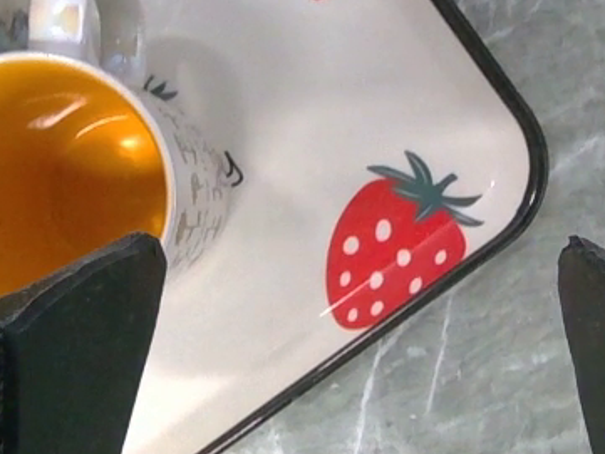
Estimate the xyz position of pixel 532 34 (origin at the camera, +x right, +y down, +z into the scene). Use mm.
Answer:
(112, -94, 337)

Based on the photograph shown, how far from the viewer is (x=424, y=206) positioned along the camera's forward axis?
33.9cm

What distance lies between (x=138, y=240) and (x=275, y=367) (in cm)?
21.1

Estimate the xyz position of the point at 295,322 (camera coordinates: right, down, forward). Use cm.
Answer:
(-0.2, 4.4, 34.5)

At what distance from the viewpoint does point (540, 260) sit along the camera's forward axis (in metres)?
0.343

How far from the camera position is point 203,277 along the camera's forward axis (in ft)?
1.136

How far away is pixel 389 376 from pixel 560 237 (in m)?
0.106

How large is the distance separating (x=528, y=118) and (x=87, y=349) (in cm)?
25.4

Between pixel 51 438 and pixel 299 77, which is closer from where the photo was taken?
pixel 51 438

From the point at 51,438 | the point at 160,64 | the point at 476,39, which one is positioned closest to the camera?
the point at 51,438

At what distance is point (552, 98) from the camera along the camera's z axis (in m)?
0.338

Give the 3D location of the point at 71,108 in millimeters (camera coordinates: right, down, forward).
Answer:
(-90, -47, 293)

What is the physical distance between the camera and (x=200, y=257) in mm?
346

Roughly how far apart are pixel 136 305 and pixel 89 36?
0.131 metres

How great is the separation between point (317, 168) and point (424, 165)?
1.99 inches

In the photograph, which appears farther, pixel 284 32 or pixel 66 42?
pixel 284 32

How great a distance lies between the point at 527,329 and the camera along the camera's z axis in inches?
13.57

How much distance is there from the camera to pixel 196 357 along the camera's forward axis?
34.8 cm

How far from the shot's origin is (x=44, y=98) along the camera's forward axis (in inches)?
10.59

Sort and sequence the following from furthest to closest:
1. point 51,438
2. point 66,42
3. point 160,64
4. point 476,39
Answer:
point 160,64
point 476,39
point 66,42
point 51,438

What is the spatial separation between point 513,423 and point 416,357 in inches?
2.24

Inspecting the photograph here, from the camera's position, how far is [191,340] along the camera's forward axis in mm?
348
